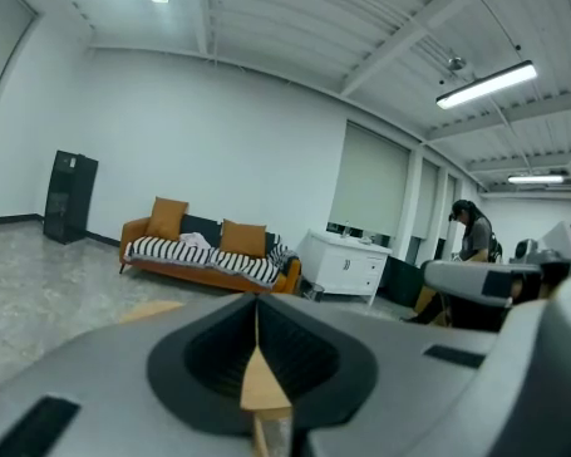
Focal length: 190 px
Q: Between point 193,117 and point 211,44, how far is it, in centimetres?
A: 98.4
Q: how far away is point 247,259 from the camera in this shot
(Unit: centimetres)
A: 193.8
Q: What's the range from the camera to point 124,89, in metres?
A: 1.487
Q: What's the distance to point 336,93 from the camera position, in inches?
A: 85.8
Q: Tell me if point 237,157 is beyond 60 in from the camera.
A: Yes.
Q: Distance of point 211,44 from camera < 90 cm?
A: No.
